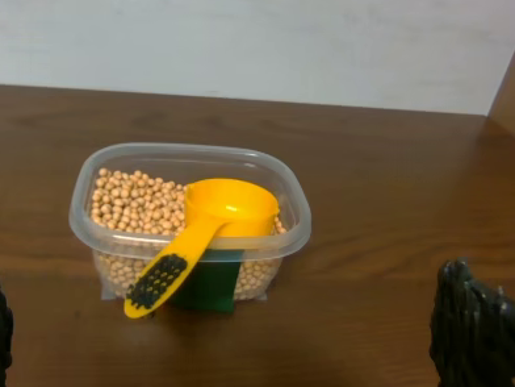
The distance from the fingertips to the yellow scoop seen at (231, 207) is 8.4 inches.
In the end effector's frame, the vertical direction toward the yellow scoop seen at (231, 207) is down.
